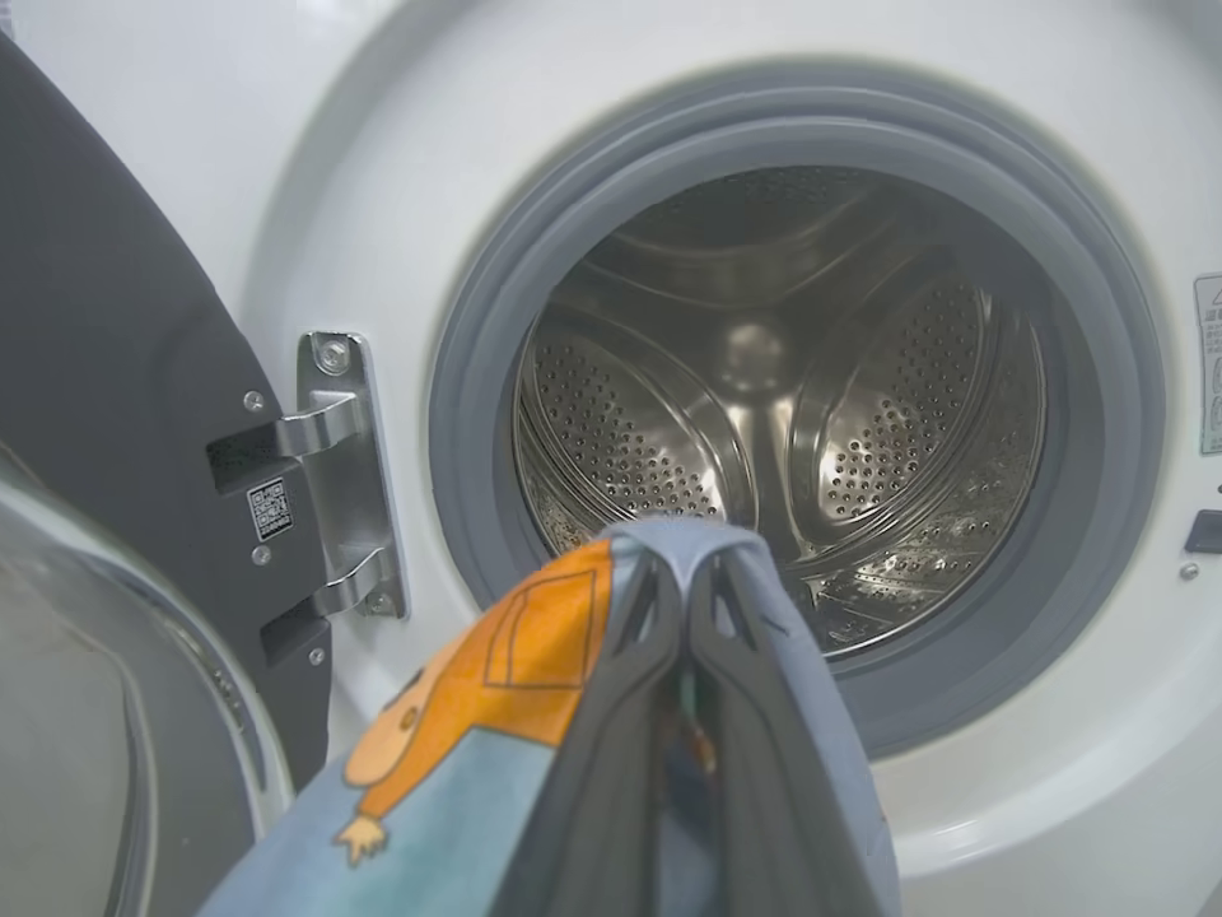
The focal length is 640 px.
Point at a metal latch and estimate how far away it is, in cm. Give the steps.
Pixel: (327, 434)
Edges: (311, 332), (355, 609)
Size in the image = √((355 - 311)² + (609 - 332)²) = 280 px
Actual size ≈ 12.0 cm
Depth = focal length · actual size / size in the image = 640 · 12.0 / 280 = 27.4 cm
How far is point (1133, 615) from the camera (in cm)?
30.7
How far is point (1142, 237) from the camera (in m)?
0.24
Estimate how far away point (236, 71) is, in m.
0.21
